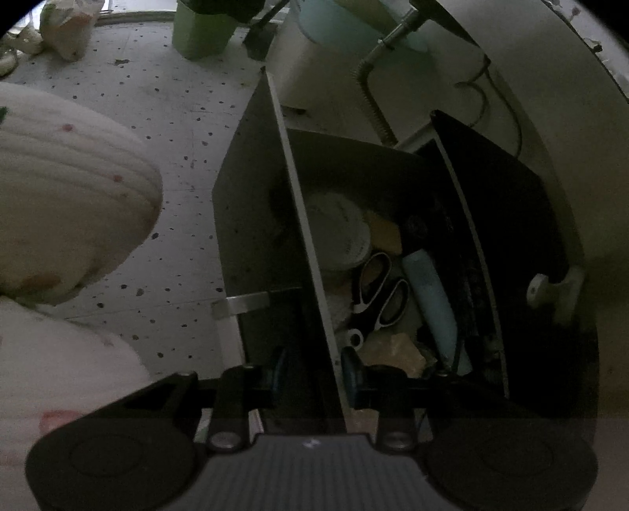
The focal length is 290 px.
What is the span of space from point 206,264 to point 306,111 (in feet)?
2.132

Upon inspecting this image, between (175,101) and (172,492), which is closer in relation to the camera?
(172,492)

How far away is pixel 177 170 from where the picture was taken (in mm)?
686

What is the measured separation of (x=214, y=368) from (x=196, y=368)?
45 millimetres

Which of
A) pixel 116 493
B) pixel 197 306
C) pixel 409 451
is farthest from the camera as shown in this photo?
pixel 197 306

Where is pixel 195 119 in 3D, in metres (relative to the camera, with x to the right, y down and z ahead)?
(-0.365, -0.486, 0.731)

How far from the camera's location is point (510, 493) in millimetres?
34

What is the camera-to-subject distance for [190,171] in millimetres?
702

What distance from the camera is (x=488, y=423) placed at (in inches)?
2.29

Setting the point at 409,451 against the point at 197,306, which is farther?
the point at 197,306

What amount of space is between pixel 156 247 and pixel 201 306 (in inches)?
7.26

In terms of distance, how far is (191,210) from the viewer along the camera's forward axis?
2.257 ft

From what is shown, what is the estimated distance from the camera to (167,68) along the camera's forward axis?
0.705 metres

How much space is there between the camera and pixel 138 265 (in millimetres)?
597

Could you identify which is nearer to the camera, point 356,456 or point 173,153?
point 356,456

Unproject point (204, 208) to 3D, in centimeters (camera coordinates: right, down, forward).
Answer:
(-29.4, -19.0, 70.6)

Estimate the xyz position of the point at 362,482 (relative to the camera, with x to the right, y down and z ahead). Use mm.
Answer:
(9, 38, 45)

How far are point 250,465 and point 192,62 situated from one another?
1.154 metres

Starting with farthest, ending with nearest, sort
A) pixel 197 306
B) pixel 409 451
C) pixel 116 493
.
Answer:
pixel 197 306
pixel 409 451
pixel 116 493

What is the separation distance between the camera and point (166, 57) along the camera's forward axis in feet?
2.317

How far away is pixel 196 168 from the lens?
71.2 centimetres

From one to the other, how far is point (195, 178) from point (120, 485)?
2.615 feet

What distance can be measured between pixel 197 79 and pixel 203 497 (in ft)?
3.546
